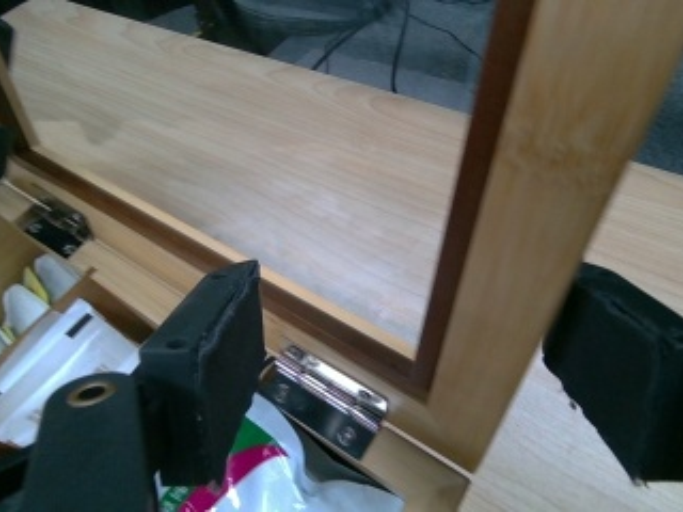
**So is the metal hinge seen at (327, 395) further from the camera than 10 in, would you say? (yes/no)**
no

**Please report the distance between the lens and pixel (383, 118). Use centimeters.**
31.0

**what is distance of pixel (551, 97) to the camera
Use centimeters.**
6.2

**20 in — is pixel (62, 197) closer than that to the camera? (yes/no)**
yes

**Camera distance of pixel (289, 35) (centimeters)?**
157.4

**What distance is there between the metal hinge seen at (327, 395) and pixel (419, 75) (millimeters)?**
1386

